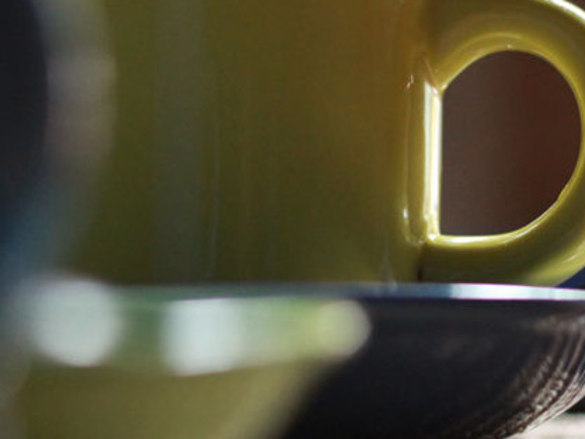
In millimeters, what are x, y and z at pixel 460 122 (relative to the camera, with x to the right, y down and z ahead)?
(309, -178, 2605)

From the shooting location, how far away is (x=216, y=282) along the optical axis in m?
0.36

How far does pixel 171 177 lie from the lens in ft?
1.18

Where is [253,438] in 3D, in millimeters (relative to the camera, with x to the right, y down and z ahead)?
(-6, 32, 213)

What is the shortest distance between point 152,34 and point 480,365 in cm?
14

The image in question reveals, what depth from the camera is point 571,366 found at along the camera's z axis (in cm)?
29

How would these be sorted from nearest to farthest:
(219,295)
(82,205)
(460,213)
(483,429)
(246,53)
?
1. (82,205)
2. (219,295)
3. (483,429)
4. (246,53)
5. (460,213)

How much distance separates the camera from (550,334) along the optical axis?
279mm

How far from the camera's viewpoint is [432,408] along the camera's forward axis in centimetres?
29

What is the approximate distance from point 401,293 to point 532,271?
4.9 inches

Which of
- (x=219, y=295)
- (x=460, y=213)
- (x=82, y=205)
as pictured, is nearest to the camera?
(x=82, y=205)

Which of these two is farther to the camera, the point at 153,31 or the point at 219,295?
the point at 153,31

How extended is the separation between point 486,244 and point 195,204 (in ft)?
0.27

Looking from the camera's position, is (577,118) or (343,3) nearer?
(343,3)

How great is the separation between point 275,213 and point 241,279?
18 mm

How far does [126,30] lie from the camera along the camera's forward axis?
369 mm

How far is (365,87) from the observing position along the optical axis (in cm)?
37

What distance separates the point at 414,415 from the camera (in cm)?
29

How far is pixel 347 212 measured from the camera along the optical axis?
14.3 inches

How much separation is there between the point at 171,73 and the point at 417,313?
0.12 m

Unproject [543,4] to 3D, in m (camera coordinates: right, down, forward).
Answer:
(0.07, -0.06, 0.39)

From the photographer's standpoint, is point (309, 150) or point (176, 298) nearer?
point (176, 298)

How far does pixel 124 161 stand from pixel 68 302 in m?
0.16
